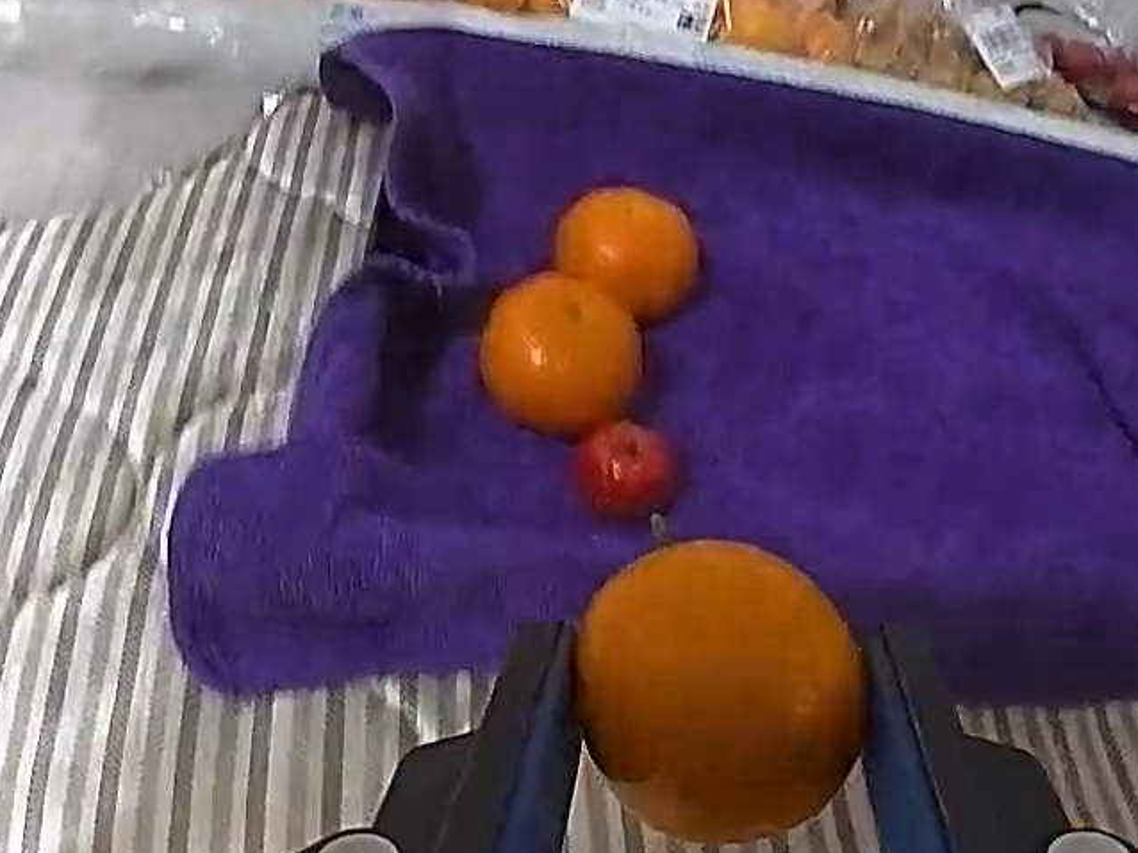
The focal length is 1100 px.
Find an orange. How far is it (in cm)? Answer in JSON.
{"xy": [719, 684], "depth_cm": 10.3}
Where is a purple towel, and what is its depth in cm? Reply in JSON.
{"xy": [915, 368], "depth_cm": 33.3}
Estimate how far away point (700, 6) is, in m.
0.42
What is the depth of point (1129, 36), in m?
0.45
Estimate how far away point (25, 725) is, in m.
0.19
